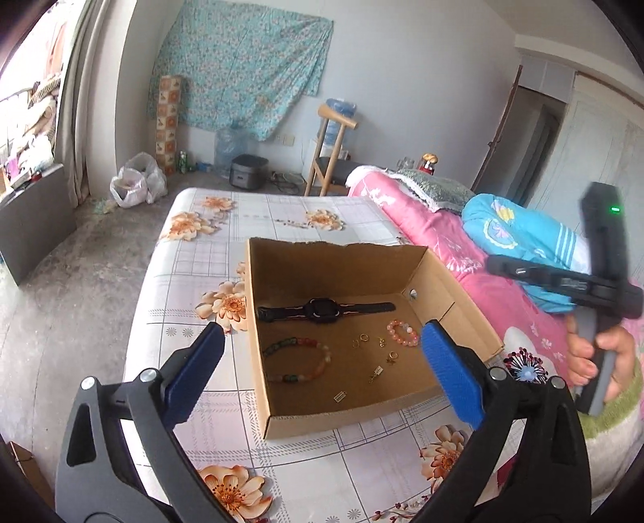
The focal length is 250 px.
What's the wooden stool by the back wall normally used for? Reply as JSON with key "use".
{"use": "sitting"}

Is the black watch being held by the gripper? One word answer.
No

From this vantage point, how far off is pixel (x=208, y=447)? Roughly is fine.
Approximately 18 cm.

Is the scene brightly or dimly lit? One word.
Brightly

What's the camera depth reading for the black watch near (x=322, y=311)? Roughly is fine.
Approximately 37 cm.

